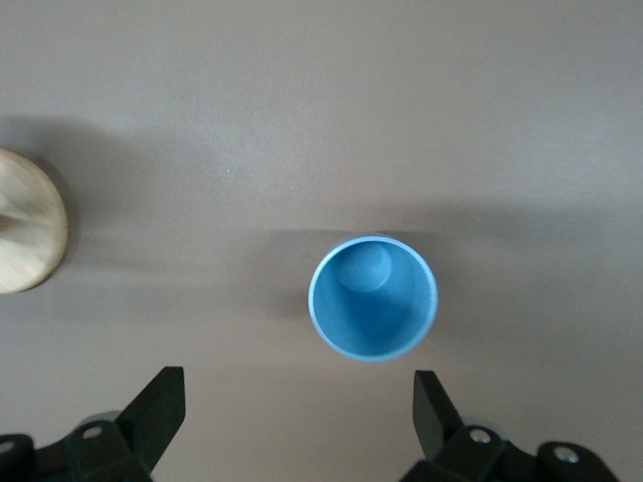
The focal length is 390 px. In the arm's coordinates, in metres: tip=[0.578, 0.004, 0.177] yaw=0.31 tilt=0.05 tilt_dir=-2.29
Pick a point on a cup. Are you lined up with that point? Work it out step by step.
Cup: at (374, 290)
Spot straight below the gripper: (313, 330)
Offset right in the image ~ 0.046 m
Offset up in the image ~ 0.001 m
Image right, in the arm's axes = (cos(yaw), sin(yaw)) = (cos(0.31), sin(0.31)) = (0.952, 0.305)
Image up, in the arm's axes = (-sin(yaw), cos(yaw)) = (-0.305, 0.952)
Move = offset right * image right + offset up * image up = 0.046 * (0.952, 0.305) + 0.001 * (-0.305, 0.952) = (0.043, 0.015) m
Target = tip + move = (0.578, 0.004) + (0.043, 0.015) = (0.621, 0.019) m
Distance to move = sqrt(0.043**2 + 0.015**2) = 0.046 m
Lined up (within 0.02 m)? 0.046 >= 0.02, so no
